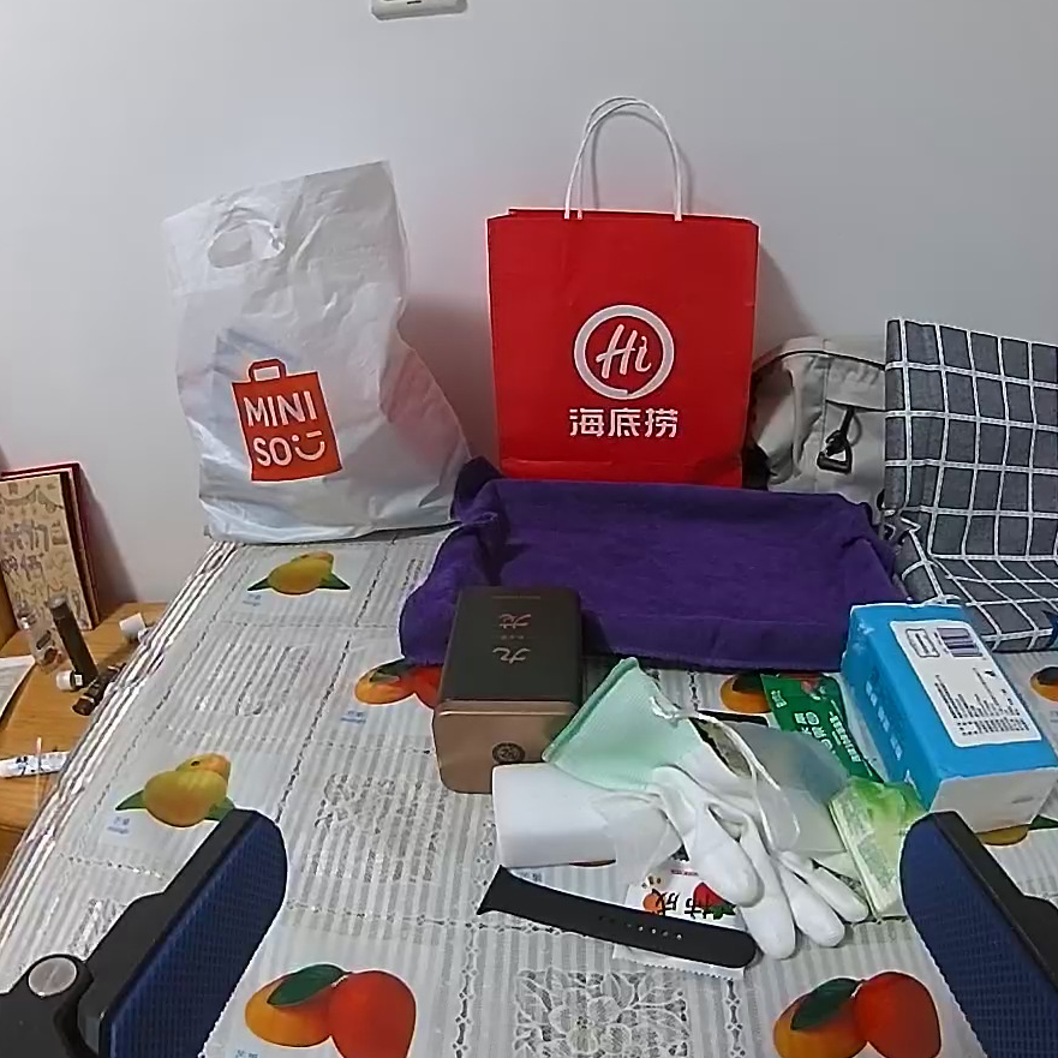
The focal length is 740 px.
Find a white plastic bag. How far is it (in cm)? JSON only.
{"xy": [323, 430], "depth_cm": 55.1}
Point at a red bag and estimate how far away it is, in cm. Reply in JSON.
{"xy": [623, 316], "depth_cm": 59.2}
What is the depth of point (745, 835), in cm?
34.5
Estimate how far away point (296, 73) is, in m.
0.541
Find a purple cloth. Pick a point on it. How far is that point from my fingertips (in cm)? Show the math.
Where the fingertips would meet: pixel (595, 799), depth ≈ 13.1 cm
Purple cloth: pixel (683, 577), depth ≈ 60.0 cm
Ahead = object depth − fingertip depth = 60.0 − 13.1 = 46.9 cm
Right of the fingertips ≈ 7.1 cm
Down from the fingertips ≈ -5.9 cm
Distance = √(ahead² + right² + down²) = √(46.9² + 7.1² + (-5.9)²) = 47.8 cm
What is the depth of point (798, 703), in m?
0.476
